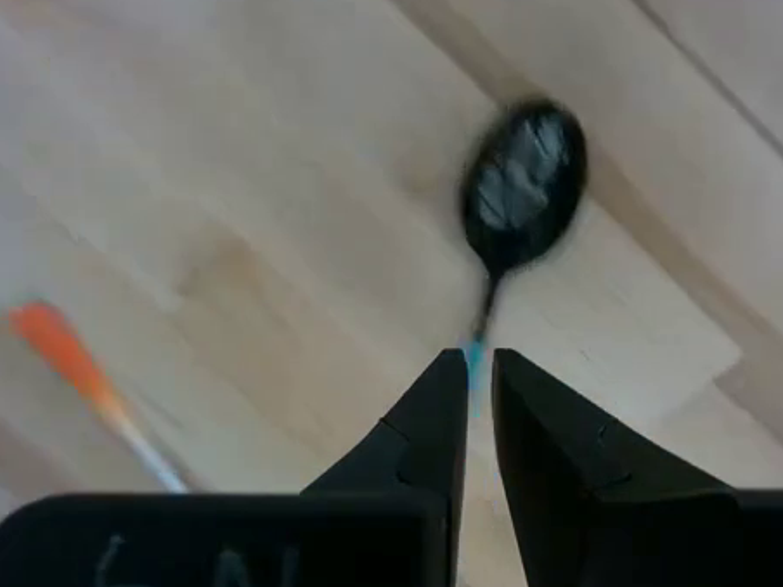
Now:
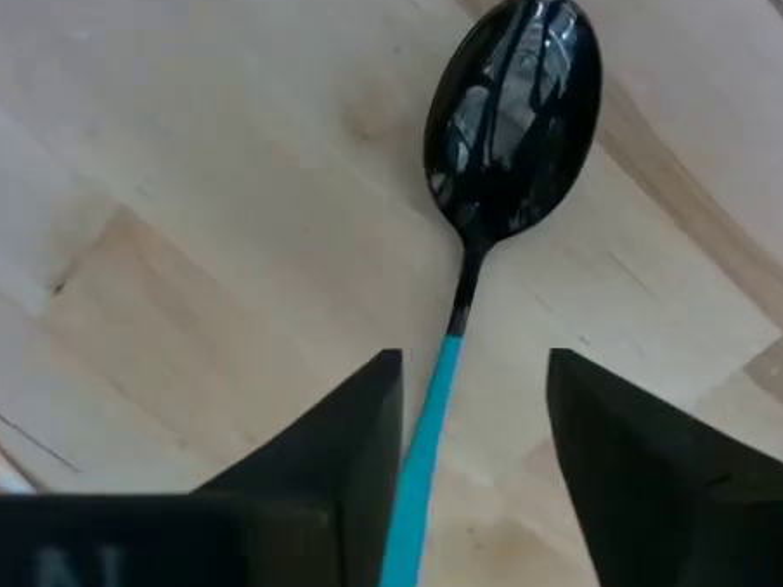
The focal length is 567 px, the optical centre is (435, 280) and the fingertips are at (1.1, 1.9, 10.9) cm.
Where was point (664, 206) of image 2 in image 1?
[647, 250]
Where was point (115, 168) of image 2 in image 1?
[232, 208]
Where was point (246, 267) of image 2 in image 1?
[325, 283]
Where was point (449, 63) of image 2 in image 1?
[475, 141]
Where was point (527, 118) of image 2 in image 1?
[527, 191]
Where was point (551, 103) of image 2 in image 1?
[543, 184]
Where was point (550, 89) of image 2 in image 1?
[542, 175]
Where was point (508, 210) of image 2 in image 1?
[517, 247]
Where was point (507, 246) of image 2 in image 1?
[519, 275]
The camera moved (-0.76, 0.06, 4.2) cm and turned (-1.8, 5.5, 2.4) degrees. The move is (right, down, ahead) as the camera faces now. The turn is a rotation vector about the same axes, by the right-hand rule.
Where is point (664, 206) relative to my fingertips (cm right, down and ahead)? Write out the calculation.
In image 1: (647, 250)
Lens distortion: small
Without the rotation = (647, 250) rotated by (1.8, -5.5, -2.4) degrees = (586, 226)
Parallax in x = 586 - 664 = -78 px
Pixels from centre = 586 - 435 = 151 px
Depth = (focal length × move right - pixels from centre × move ahead) / parallax = (567 × (-0.76) - 151 × 4.2) / (-78) = (-430.92 - 634.2) / (-78) = -1065.12 / (-78) = 13.7 cm
Right of the camera = (x - centre x) × depth / focal length = (664 - 435) × 13.7 / 567 = 5.5 cm
Down from the camera = (y - centre y) × depth / focal length = (206 - 280) × 13.7 / 567 = -1.8 cm
Offset = (right, down, depth) - fingertips = (5.5, -1.8, 13.7) - (1.1, 1.9, 10.9) = (4.4, -3.7, 2.8) cm
Is that point where the fingertips would close? no
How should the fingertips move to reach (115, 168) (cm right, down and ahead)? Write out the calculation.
In image 1: (232, 208)
Lens distortion: small
Without the rotation = (232, 208) rotated by (1.8, -5.5, -2.4) degrees = (164, 197)
Parallax in x = 164 - 115 = 49 px
Pixels from centre = 164 - 435 = -271 px
Depth = (focal length × move right - pixels from centre × move ahead) / parallax = (567 × (-0.76) - (-271) × 4.2) / 49 = (-430.92 - (-1138.2)) / 49 = 707.28 / 49 = 14.4 cm
Right of the camera = (x - centre x) × depth / focal length = (115 - 435) × 14.4 / 567 = -8.1 cm
Down from the camera = (y - centre y) × depth / focal length = (168 - 280) × 14.4 / 567 = -2.8 cm
Offset = (right, down, depth) - fingertips = (-8.1, -2.8, 14.4) - (1.1, 1.9, 10.9) = (-9.2, -4.7, 3.5) cm
Is that point where the fingertips would close? no
